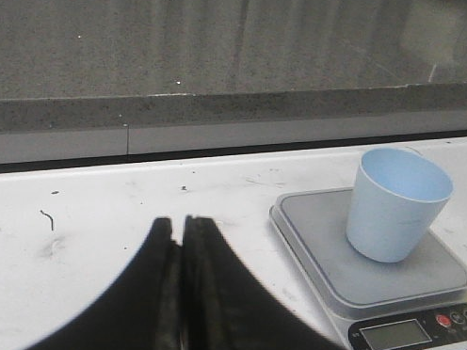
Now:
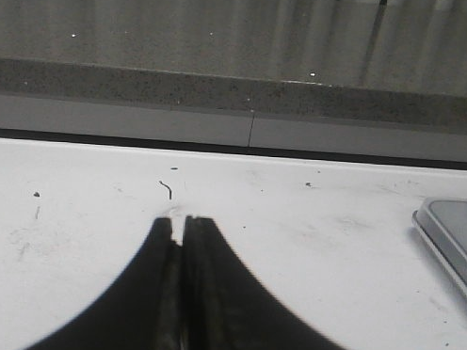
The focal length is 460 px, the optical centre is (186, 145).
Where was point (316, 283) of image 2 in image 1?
hidden
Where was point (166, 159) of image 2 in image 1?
[46, 182]
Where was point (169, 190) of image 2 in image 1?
[50, 220]
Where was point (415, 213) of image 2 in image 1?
[271, 208]
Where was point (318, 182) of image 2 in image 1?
[193, 184]
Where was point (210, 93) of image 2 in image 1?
[81, 114]
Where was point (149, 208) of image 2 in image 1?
[31, 245]
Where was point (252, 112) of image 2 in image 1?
[126, 126]
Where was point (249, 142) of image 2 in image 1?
[128, 150]
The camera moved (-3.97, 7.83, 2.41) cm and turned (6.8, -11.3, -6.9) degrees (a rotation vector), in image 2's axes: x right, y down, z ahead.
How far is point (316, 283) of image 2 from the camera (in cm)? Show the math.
In image 1: hidden, so can't triangulate
Depth by eye ≈ 36.6 cm
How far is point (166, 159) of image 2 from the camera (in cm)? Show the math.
In image 1: (46, 182)
Lens distortion: small
With the camera's turn undone = (46, 182) rotated by (-6.8, 11.3, 6.9) degrees = (133, 224)
Disparity in y = 224 − 159 = 65 px
Pixels from centre = 224 − 145 = 79 px
Depth = (focal length × move down − pixels from centre × move ahead) / disparity = (460 × 7.83 − 79 × 2.41) / 65 = (3601.8 − 190.39) / 65 = 3411.41 / 65 = 52.5 cm
